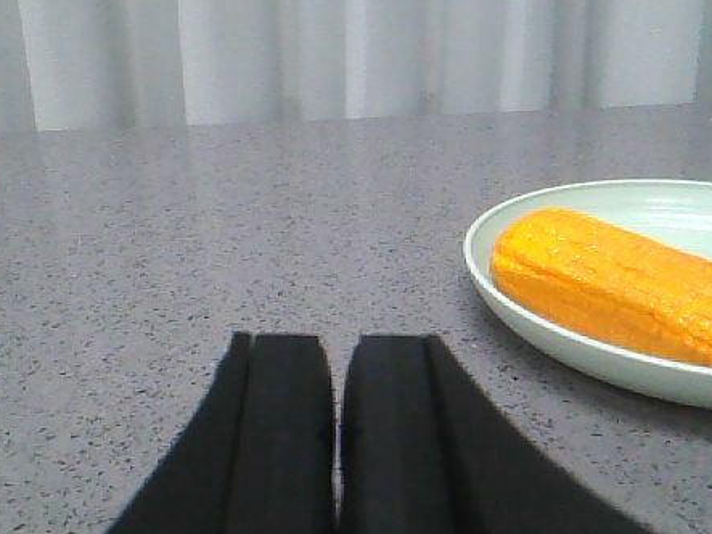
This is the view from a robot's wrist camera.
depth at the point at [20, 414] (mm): 296
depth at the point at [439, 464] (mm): 90
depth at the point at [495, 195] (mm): 507
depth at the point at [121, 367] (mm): 324
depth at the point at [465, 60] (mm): 732
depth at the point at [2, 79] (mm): 709
